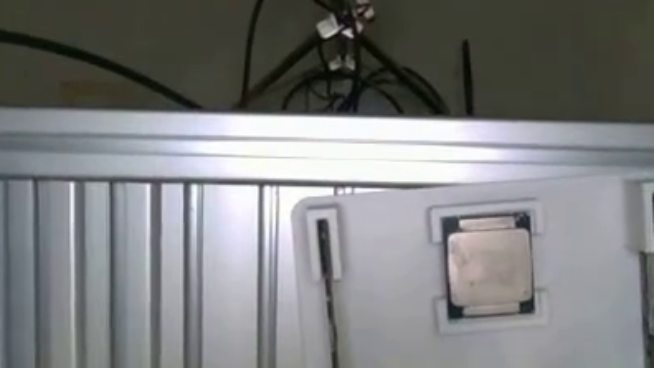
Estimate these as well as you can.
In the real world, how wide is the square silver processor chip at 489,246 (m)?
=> 0.043
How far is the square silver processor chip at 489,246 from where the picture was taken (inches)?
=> 12.8
